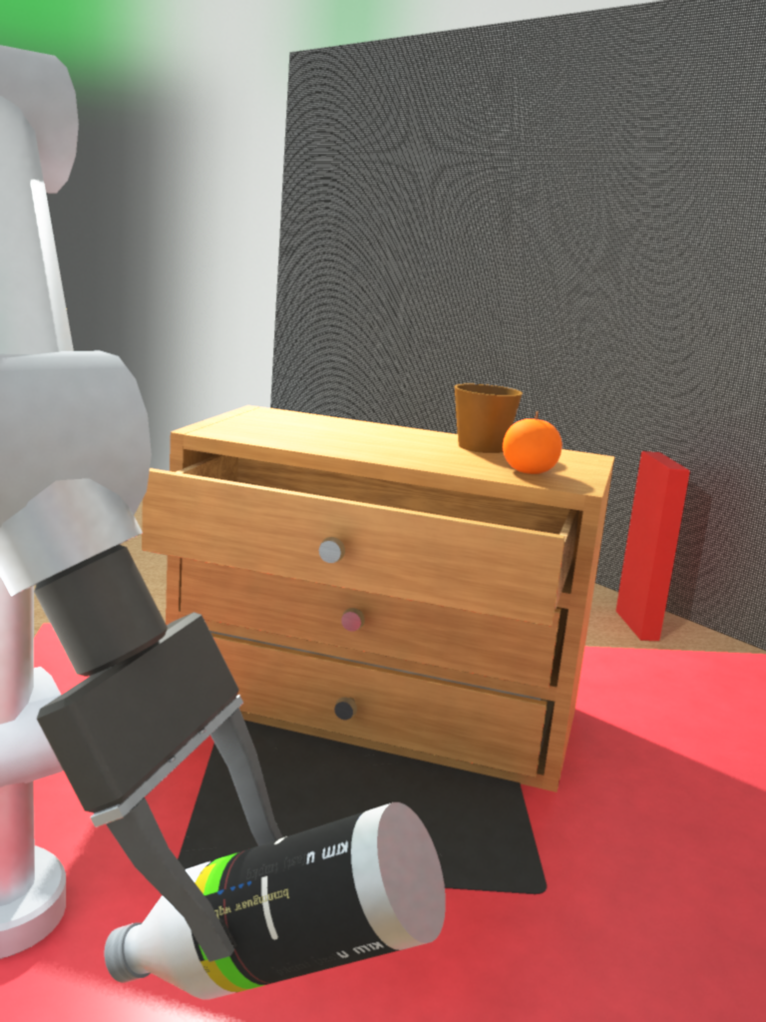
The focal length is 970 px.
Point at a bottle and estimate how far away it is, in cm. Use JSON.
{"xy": [297, 907], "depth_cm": 48.1}
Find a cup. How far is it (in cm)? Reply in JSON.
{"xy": [485, 415], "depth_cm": 119.9}
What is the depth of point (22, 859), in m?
0.838
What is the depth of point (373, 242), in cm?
549.1
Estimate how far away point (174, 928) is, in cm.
51.2
